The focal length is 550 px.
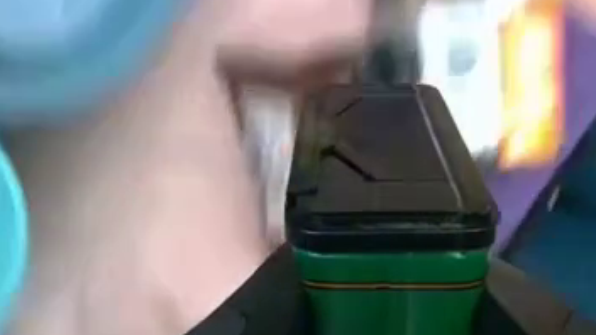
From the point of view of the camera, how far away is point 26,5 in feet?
0.670

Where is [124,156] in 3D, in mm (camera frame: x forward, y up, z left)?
(226, 4, 71)

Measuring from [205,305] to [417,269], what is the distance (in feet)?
0.629

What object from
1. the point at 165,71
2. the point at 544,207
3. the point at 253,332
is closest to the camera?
the point at 253,332

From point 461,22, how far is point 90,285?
19.4 centimetres

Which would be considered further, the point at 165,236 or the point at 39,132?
the point at 165,236

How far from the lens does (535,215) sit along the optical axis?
31.8 centimetres

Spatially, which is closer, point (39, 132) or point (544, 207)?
point (39, 132)

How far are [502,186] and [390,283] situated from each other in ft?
0.792

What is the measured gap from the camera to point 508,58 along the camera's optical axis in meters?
0.253

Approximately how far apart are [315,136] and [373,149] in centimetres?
1.2

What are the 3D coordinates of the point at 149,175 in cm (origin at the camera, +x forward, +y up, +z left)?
(23.1, -0.3, 6.2)

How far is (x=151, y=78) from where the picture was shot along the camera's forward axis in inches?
8.85

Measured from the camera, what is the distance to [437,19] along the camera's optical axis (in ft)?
0.768

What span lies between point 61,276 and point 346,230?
0.184 meters

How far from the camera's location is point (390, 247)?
0.251 feet

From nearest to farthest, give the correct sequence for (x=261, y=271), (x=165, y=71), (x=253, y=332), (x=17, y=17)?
1. (x=253, y=332)
2. (x=261, y=271)
3. (x=17, y=17)
4. (x=165, y=71)

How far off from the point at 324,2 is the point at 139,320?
0.535ft

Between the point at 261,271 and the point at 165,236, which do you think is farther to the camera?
the point at 165,236

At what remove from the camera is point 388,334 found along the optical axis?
0.081m

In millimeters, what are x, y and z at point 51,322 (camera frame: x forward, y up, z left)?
(225, -63, 100)

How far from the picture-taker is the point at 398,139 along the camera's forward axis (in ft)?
0.320

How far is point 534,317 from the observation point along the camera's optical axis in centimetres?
7.0
